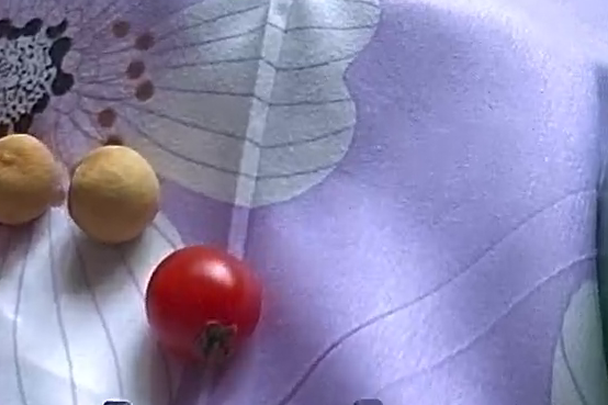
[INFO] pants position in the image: no pants in view
[INFO] pixel of the lone tomato: x=203, y=302
